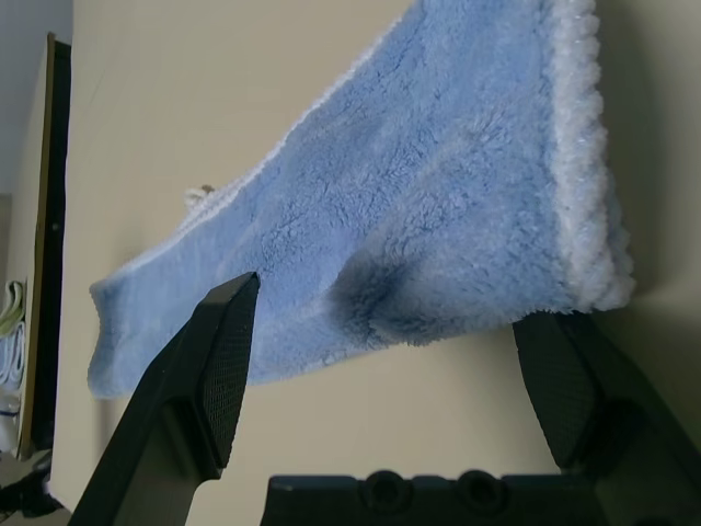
Q: Checking: how far is point column 311, row 101 from my camera right now? Roughly is fine. Answer in a sentence.
A: The distance from the camera to point column 311, row 101 is 20 cm.
Q: How far away from the viewer does point column 606, row 411 sit? Roughly is fine. Answer in a sentence.
A: The photo places point column 606, row 411 at a depth of 8 cm.
Q: Is it the case that point column 369, row 356 is closer to the camera than point column 249, row 30?
A: yes
Q: Check: point column 241, row 109 nearer than 40 cm to camera?
A: yes
Q: Measured from the camera, is point column 680, row 44 farther than point column 230, row 69?
A: no
